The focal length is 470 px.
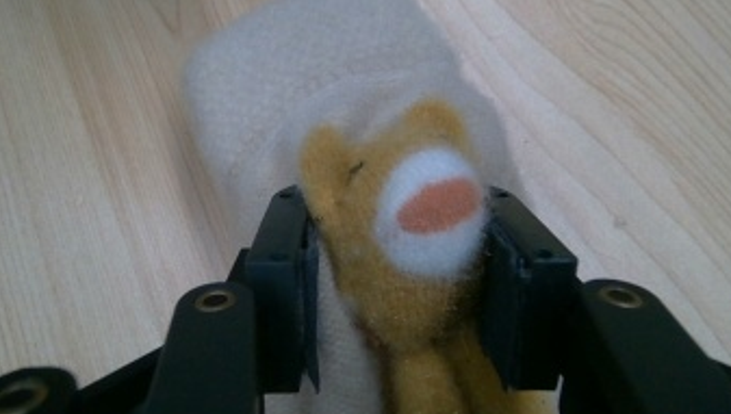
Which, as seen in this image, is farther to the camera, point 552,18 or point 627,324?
point 552,18

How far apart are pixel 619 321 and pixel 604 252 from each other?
0.107m

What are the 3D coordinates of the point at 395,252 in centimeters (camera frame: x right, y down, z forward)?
(0.4, 0.7, 7.2)

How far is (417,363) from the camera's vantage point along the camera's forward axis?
0.078 m

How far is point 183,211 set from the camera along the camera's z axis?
0.156m

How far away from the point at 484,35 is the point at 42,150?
0.165 metres

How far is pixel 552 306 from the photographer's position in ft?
0.226

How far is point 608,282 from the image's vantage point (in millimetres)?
70

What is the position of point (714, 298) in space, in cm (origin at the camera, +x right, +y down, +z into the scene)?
(11.2, 2.9, 15.6)

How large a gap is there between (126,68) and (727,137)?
0.218m

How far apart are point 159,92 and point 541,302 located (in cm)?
15.0

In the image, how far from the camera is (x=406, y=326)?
0.246 feet

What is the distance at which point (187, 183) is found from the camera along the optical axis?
0.520 feet

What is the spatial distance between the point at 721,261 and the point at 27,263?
0.228m

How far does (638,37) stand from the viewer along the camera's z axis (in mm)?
178

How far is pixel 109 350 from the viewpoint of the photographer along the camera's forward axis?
145 mm

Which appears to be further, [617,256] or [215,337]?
[617,256]

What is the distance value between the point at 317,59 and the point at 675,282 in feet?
0.445

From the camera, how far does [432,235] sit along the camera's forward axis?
2.80 inches

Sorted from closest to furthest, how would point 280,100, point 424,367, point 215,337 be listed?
1. point 215,337
2. point 424,367
3. point 280,100

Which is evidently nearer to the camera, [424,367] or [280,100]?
[424,367]

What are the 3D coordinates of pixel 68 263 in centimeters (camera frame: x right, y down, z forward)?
(-9.7, 1.8, 15.1)

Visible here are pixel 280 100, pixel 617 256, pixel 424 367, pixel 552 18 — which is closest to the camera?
pixel 424 367
